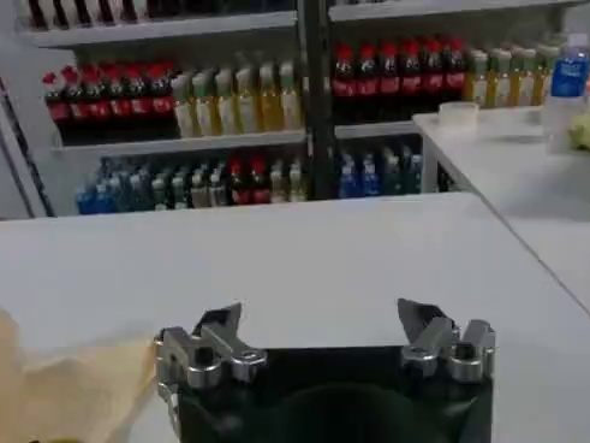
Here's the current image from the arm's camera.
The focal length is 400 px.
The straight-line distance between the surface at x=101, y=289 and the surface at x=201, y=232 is 15.3cm.
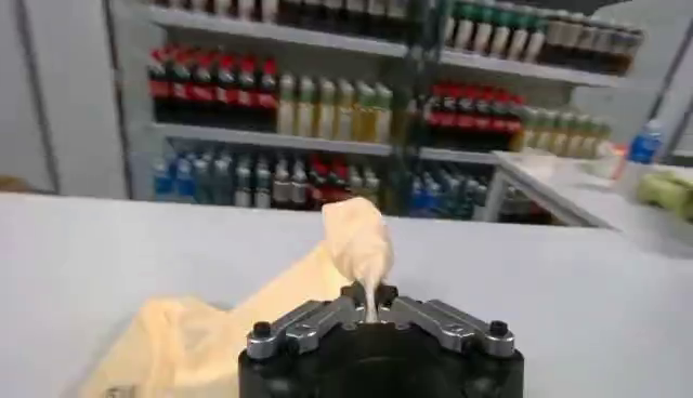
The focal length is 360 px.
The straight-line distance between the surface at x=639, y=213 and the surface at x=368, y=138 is 85.6cm.
